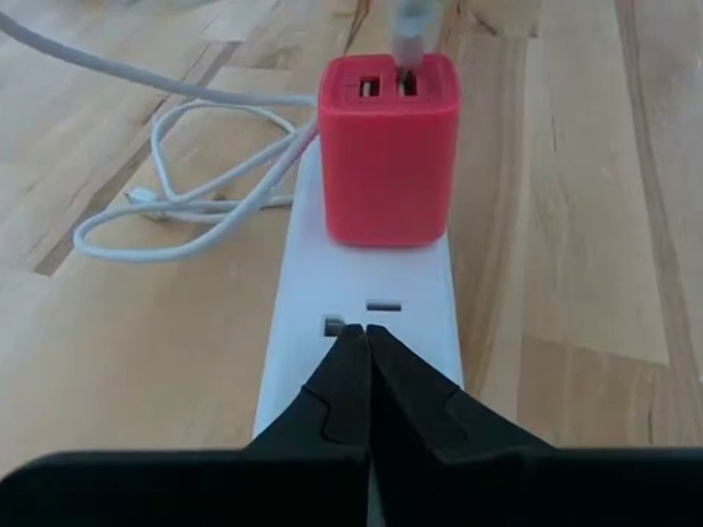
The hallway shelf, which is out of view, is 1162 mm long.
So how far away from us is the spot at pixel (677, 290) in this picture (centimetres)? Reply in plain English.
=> Estimated at 16.6 centimeters.
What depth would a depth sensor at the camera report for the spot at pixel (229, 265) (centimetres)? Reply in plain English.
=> 17.4 centimeters from the camera.
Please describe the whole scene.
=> A red USB charger is plugged into a white power strip lying on a wooden surface. White cables run to the left, with one loosely looped beside the strip. The dark jaws of a gripper are visible at the bottom of the view.
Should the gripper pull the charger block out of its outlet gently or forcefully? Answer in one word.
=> Gently
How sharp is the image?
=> Slightly soft and blurry
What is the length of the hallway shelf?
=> The hallway shelf is 1162 mm long.
